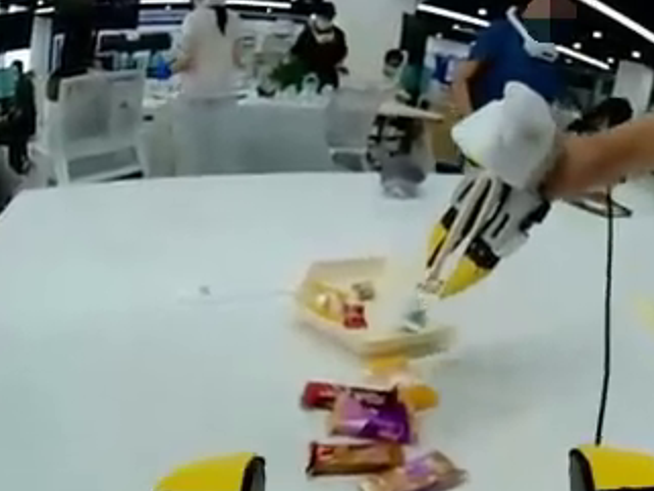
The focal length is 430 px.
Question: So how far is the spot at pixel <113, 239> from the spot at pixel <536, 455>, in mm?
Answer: 727 millimetres.

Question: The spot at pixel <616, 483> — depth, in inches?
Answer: 2.9 inches.

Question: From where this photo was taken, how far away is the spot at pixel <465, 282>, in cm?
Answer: 38.5 centimetres.

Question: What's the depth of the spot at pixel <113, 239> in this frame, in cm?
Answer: 71.9 centimetres.

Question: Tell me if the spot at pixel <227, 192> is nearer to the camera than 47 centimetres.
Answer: No.

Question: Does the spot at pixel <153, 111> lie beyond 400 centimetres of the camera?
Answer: No.

